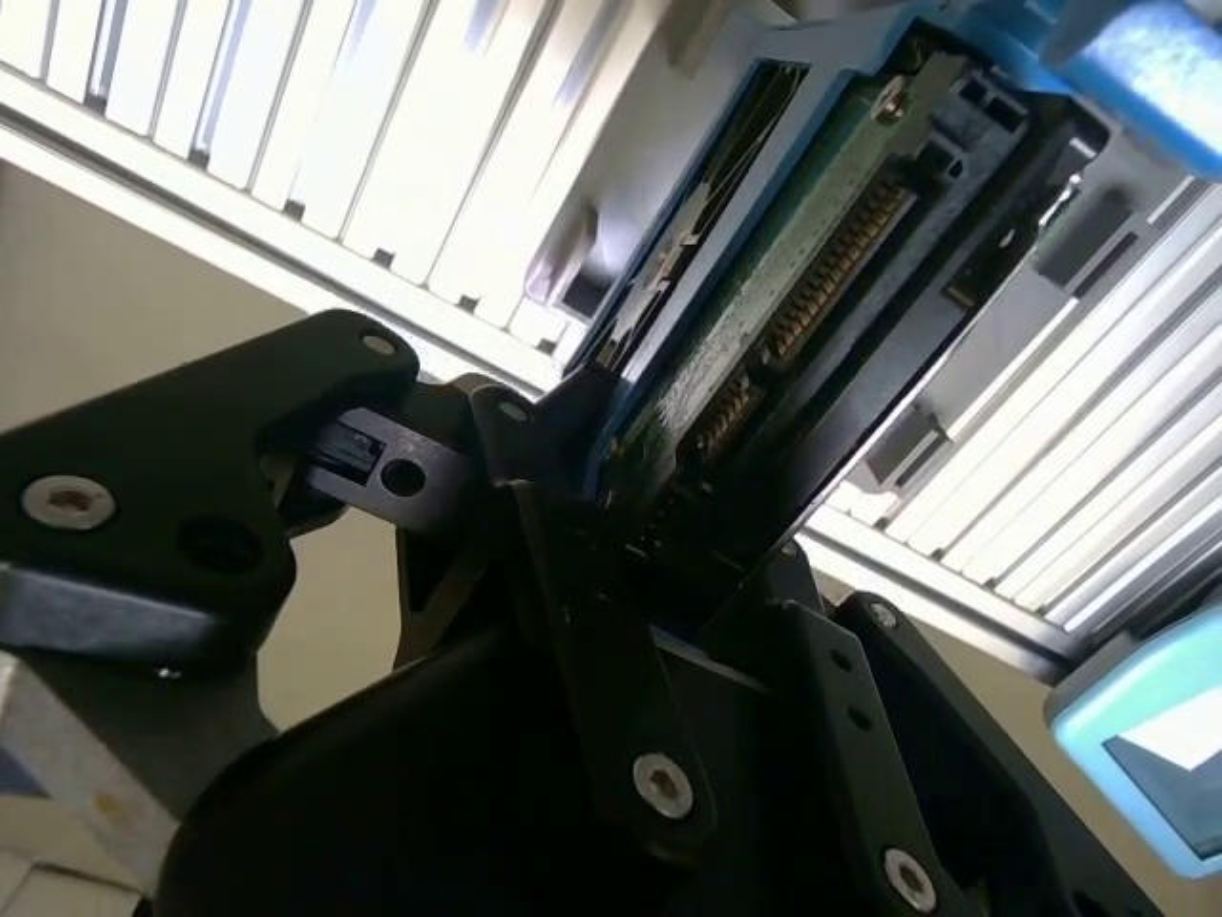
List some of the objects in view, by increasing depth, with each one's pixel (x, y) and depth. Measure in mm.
white slatted metal rack: [417, 157]; 306 mm
white slatted metal rack: [1074, 497]; 380 mm

